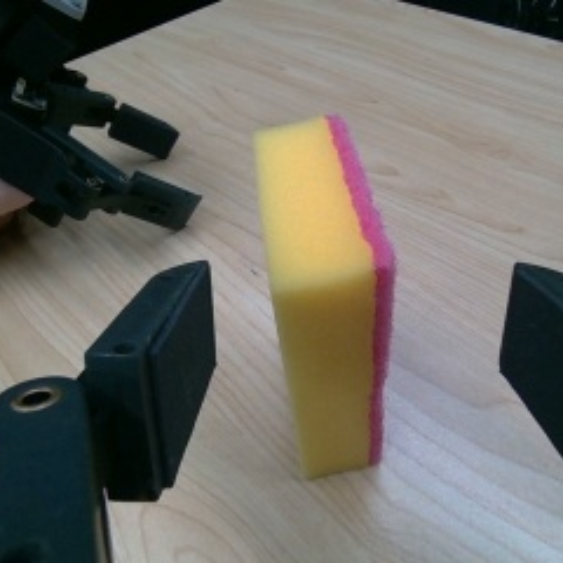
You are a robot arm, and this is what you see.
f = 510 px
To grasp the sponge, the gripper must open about 2.7 cm.
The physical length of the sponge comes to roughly 12.1 cm.
